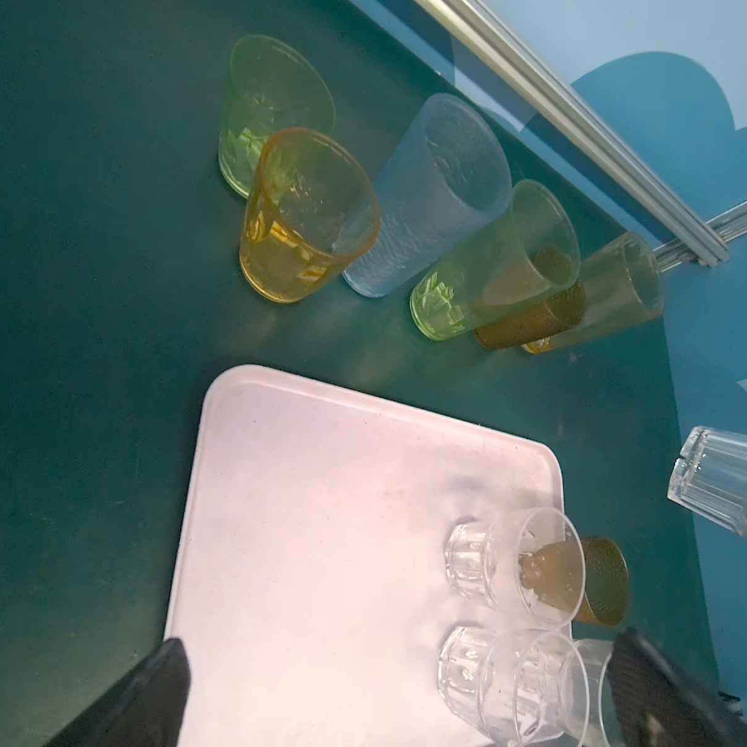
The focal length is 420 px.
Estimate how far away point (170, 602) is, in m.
0.24
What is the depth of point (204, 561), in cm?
26.2
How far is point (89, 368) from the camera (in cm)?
25.0
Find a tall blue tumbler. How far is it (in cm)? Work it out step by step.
Position in the image: (441, 185)
Endpoints: (378, 176), (470, 233)
Span in the image = sqrt((470 - 378)**2 + (233 - 176)**2) = 108 px
True span ~ 7.4 cm
Distance from the camera = focal length * true span / span in the image = 420 * 7.4 / 108 = 28.8 cm
